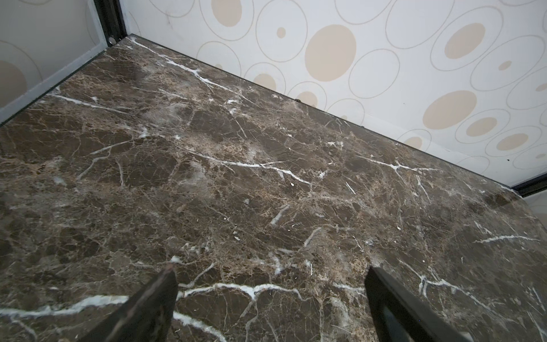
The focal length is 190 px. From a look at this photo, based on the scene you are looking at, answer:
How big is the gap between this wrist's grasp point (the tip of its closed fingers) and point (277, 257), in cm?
15.6

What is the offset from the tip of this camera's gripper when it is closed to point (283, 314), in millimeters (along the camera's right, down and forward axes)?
(13, 98, 115)

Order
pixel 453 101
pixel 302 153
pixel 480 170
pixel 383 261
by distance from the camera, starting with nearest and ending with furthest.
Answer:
1. pixel 383 261
2. pixel 302 153
3. pixel 453 101
4. pixel 480 170

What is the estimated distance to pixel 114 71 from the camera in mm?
318

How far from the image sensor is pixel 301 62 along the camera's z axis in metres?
0.425

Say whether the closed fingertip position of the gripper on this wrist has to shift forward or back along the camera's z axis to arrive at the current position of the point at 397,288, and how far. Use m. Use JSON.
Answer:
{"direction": "back", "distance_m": 0.019}

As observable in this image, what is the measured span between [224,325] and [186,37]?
1.584 ft

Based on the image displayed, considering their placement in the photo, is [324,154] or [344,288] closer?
[344,288]

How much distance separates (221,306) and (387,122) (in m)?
0.546

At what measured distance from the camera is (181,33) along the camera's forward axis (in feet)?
1.322

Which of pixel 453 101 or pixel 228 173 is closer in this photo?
pixel 228 173

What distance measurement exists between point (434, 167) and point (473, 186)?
0.130 meters

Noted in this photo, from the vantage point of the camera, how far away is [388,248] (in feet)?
1.009

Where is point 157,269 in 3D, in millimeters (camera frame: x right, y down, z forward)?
(-116, 94, 196)

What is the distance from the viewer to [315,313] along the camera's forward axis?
0.222 metres

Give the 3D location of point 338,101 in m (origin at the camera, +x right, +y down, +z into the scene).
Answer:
(0.171, -0.164, 0.484)

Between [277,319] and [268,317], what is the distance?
1.1 cm

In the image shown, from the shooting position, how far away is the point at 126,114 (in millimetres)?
280

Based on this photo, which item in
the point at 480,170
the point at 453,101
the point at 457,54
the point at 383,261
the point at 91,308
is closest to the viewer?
the point at 91,308

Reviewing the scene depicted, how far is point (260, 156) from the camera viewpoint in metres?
0.320

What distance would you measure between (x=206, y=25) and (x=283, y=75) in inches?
7.22

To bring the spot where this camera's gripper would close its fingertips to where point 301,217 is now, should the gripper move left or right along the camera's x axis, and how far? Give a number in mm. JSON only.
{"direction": "right", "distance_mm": 46}

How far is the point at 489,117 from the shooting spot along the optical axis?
47.3 centimetres

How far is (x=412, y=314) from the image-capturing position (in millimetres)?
65

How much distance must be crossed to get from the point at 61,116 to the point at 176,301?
265 mm

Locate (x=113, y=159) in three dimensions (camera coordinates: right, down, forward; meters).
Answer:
(-0.197, -0.013, 0.240)

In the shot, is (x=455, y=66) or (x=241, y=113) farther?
(x=455, y=66)
